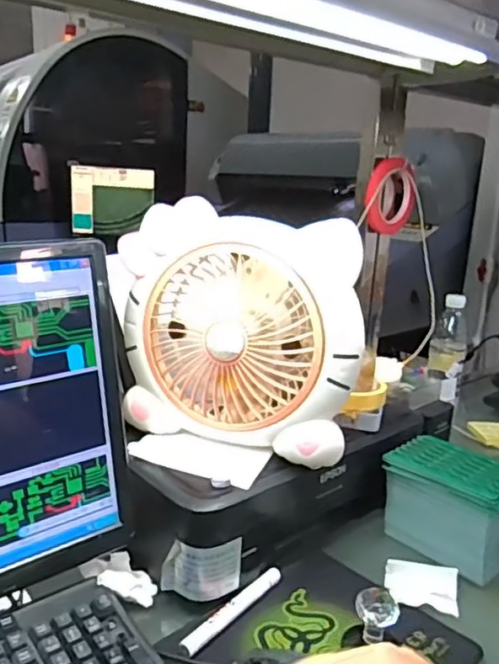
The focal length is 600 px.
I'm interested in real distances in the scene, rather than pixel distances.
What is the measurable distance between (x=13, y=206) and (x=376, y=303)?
1988 mm

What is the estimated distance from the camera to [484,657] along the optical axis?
1.812ft

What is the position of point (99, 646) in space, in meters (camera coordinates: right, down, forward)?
(-0.127, 0.267, 0.489)

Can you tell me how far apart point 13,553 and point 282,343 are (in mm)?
321

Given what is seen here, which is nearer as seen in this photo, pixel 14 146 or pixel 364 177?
pixel 364 177

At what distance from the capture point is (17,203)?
2541 millimetres

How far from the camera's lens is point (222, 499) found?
57.3cm

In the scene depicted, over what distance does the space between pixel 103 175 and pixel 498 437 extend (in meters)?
1.977

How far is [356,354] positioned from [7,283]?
0.331 meters

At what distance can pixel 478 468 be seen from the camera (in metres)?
0.686

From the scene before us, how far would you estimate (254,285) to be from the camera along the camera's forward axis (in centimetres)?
71.6

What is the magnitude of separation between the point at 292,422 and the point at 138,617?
246 mm

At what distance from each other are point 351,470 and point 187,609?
10.08 inches

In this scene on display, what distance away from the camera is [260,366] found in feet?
2.046

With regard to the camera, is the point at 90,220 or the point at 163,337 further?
the point at 90,220

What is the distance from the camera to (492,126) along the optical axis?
5.823ft

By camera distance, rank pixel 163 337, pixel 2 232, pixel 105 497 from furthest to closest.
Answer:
pixel 2 232
pixel 163 337
pixel 105 497

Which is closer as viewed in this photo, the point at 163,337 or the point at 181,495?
the point at 181,495

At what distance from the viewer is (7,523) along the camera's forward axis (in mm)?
499

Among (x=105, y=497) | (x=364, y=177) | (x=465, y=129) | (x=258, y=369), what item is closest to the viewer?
(x=105, y=497)

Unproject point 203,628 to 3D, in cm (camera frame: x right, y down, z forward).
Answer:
(-4.3, 27.8, 54.5)

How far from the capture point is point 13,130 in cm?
256.1

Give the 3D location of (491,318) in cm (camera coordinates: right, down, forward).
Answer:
(74.3, -3.9, 187.5)
